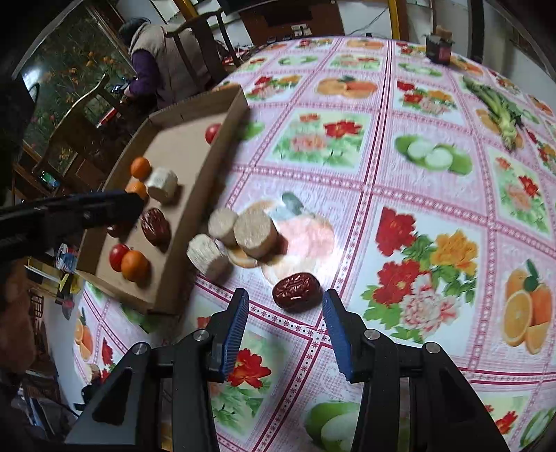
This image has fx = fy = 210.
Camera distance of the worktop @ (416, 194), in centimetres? 15.2 cm
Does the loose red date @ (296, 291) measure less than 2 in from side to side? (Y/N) Y
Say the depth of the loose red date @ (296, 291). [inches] 5.3 in
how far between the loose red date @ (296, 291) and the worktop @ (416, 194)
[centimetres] 12.6 cm
